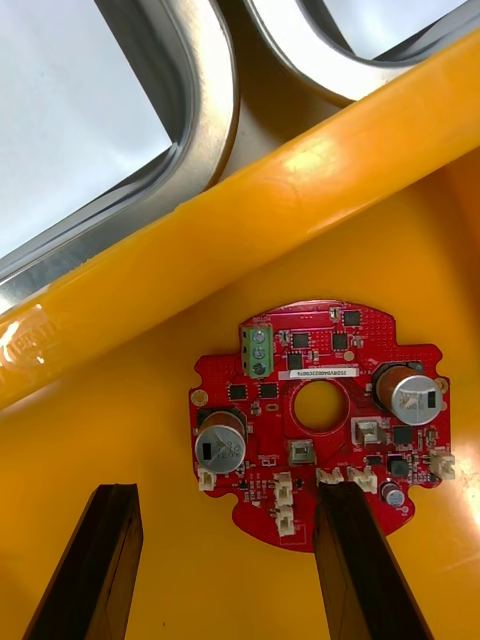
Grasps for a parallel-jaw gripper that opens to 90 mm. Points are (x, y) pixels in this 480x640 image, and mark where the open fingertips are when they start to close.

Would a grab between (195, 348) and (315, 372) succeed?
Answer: Yes

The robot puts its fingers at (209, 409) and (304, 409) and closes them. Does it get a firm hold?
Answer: No

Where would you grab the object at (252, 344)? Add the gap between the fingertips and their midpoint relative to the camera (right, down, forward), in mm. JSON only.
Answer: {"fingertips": [[209, 350], [305, 350]], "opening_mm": 33, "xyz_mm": [9, 14, 134]}

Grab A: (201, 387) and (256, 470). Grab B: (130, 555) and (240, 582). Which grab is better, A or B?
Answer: A

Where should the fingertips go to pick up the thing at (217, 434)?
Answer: [[169, 430], [277, 435]]

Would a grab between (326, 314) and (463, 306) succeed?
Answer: No

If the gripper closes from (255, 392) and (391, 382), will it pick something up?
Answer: No

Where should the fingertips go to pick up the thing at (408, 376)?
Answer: [[367, 435], [433, 342]]

